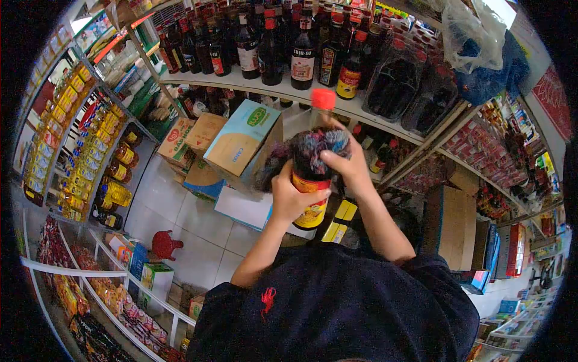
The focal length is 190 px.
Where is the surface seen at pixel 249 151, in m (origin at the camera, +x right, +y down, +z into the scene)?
(-0.126, -0.087, 0.504)

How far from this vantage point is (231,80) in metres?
0.604

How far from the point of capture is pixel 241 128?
20.46 inches

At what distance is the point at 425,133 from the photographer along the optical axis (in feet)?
1.568

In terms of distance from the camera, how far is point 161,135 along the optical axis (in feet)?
4.623

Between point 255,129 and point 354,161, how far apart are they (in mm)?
359

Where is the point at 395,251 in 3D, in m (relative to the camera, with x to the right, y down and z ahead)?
(0.186, 0.127, 0.288)

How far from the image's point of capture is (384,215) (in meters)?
0.275

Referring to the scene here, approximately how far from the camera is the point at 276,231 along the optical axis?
0.988ft

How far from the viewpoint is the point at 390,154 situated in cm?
79.3

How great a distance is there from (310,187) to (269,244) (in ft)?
0.406

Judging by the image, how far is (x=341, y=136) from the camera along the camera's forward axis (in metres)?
0.226

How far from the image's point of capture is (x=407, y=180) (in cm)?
76.5

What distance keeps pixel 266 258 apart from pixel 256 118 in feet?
1.324

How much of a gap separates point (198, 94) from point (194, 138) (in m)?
0.311

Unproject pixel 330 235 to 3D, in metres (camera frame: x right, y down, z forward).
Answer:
(0.163, 0.237, 0.802)
